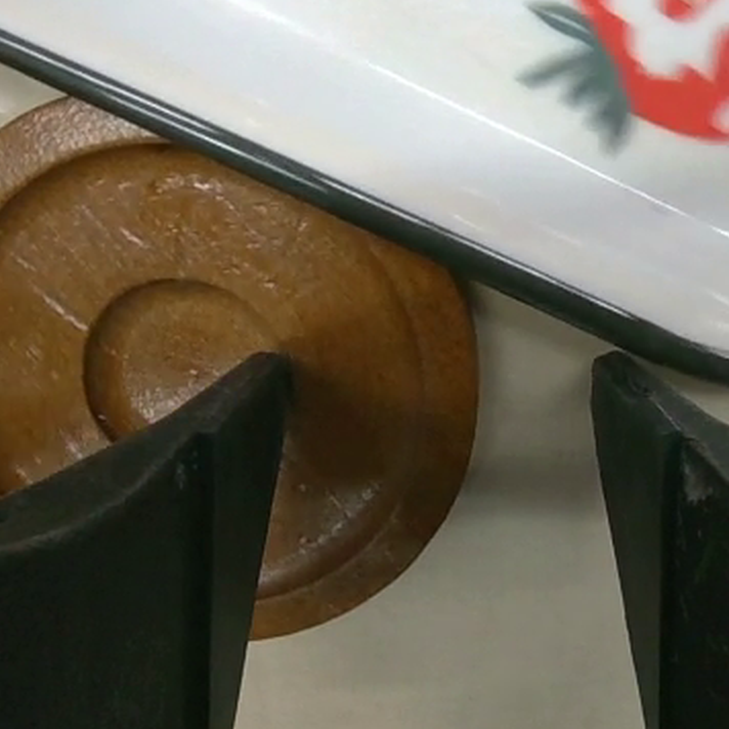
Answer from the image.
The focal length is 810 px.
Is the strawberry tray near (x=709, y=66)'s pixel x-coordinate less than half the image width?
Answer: no
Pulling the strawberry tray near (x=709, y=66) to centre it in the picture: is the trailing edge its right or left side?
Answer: right
